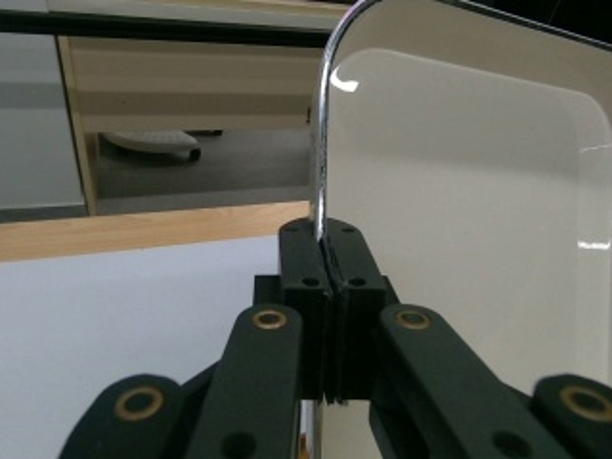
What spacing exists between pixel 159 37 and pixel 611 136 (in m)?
0.915

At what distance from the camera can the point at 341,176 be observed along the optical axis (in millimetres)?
149

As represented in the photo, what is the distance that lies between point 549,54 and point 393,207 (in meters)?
0.105

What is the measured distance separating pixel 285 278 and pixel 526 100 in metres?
0.169

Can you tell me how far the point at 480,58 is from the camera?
0.185 metres

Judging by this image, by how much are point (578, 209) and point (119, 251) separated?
351 mm

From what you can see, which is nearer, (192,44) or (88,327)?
(88,327)

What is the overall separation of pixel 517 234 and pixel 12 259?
41.1 centimetres

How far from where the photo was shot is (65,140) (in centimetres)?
119.2

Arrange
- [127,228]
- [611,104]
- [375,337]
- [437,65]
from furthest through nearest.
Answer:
[127,228] → [611,104] → [437,65] → [375,337]

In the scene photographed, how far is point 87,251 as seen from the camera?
392 millimetres

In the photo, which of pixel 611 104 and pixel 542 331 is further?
pixel 611 104

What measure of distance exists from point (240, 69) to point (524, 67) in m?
1.233

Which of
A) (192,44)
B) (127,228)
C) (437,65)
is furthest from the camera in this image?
(192,44)

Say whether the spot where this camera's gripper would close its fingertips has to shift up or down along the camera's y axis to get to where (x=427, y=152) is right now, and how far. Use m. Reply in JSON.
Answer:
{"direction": "up", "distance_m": 0.038}

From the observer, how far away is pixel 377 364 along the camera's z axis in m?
0.079

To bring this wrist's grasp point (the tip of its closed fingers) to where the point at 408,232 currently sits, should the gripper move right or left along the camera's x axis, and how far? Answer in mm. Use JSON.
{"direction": "right", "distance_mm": 37}

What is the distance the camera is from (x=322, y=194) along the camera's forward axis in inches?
4.20

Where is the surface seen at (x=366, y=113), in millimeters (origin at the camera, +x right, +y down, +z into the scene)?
(23, -45, 164)

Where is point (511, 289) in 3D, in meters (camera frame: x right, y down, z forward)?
(0.085, 0.025, 0.178)

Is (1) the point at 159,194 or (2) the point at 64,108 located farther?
(1) the point at 159,194

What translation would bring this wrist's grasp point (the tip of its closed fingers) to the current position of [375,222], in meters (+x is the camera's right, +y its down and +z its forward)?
(0.023, -0.009, 0.040)

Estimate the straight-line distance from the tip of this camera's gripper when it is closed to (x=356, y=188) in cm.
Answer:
4.7

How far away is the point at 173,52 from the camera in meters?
1.200

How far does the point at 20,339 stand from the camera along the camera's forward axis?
28.0 centimetres

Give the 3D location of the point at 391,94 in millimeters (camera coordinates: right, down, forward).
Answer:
(34, -54, 170)

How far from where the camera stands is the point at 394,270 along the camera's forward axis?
15.2cm
